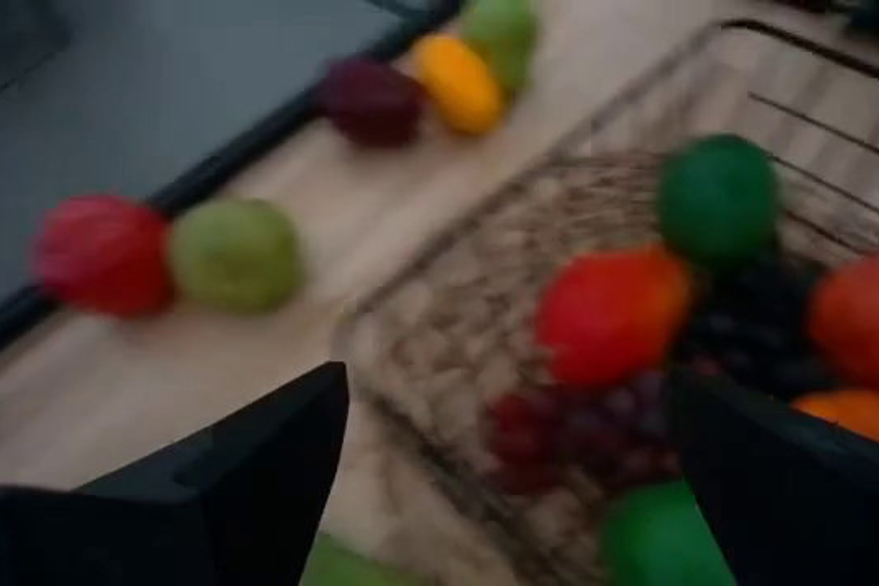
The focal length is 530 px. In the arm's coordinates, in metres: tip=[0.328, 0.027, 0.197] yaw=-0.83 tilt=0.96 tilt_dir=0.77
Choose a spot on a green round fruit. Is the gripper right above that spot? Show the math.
Green round fruit: pixel (718, 184)
Spot straight below the gripper: (497, 554)
Error right in the image ≈ 0.119 m
Error up in the image ≈ 0.160 m
Image right, in the arm's axes = (cos(yaw), sin(yaw)) = (cos(-0.83), sin(-0.83)) = (0.675, -0.738)
Image up, in the arm's axes = (-sin(yaw), cos(yaw)) = (0.738, 0.675)
Move = error right × image right + error up × image up = 0.119 × (0.675, -0.738) + 0.160 × (0.738, 0.675) = (0.198, 0.020) m
Goal = tip + move = (0.328, 0.027) + (0.198, 0.020) = (0.526, 0.047) m
Length of the move = √(0.198² + 0.020²) = 0.199 m
Lined up (within 0.02 m)? 0.199 ≥ 0.02, so no
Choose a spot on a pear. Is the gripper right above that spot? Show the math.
Pear: pixel (502, 41)
Spot straight below the gripper: (497, 554)
Error right in the image ≈ 0.015 m
Error up in the image ≈ 0.369 m
Image right, in the arm's axes = (cos(yaw), sin(yaw)) = (cos(-0.83), sin(-0.83)) = (0.675, -0.738)
Image up, in the arm's axes = (-sin(yaw), cos(yaw)) = (0.738, 0.675)
Move = error right × image right + error up × image up = 0.015 × (0.675, -0.738) + 0.369 × (0.738, 0.675) = (0.282, 0.238) m
Goal = tip + move = (0.328, 0.027) + (0.282, 0.238) = (0.610, 0.265) m
Length of the move = √(0.282² + 0.238²) = 0.369 m
Lined up (within 0.02 m)? 0.369 ≥ 0.02, so no
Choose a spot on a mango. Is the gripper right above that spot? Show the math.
Mango: pixel (454, 75)
Spot straight below the gripper: (497, 554)
Error right in the image ≈ -0.024 m
Error up in the image ≈ 0.332 m
Image right, in the arm's axes = (cos(yaw), sin(yaw)) = (cos(-0.83), sin(-0.83)) = (0.675, -0.738)
Image up, in the arm's axes = (-sin(yaw), cos(yaw)) = (0.738, 0.675)
Move = error right × image right + error up × image up = -0.024 × (0.675, -0.738) + 0.332 × (0.738, 0.675) = (0.229, 0.242) m
Goal = tip + move = (0.328, 0.027) + (0.229, 0.242) = (0.557, 0.269) m
Length of the move = √(0.229² + 0.242²) = 0.333 m
Lined up (within 0.02 m)? 0.333 ≥ 0.02, so no
